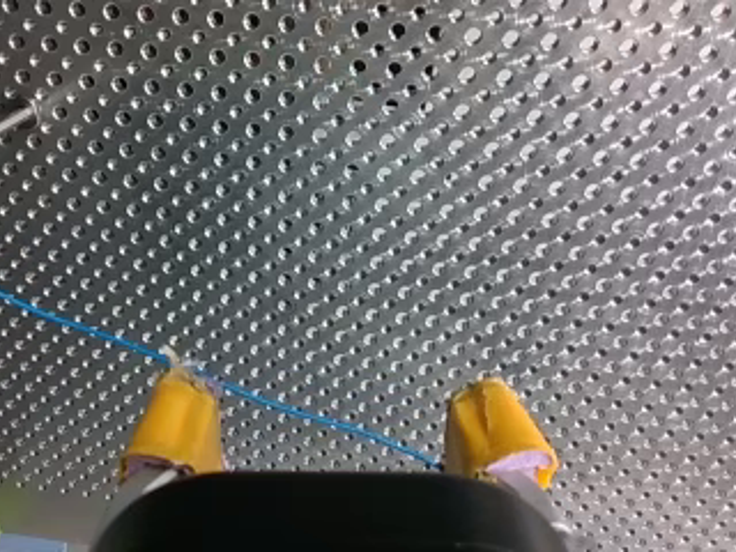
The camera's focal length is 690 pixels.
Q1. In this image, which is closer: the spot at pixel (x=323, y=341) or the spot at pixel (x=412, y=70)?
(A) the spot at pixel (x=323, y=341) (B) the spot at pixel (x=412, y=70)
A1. (B)

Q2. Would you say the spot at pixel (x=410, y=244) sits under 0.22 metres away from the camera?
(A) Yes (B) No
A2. (B)

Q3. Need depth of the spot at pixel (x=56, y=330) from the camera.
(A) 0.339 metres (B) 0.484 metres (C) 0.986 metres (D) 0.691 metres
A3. (B)

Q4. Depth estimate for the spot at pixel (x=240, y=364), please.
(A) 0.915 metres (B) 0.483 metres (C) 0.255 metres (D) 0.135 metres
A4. (B)

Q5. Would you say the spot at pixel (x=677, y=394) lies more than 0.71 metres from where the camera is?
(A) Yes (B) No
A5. (B)

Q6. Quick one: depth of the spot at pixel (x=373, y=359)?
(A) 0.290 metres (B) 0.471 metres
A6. (B)

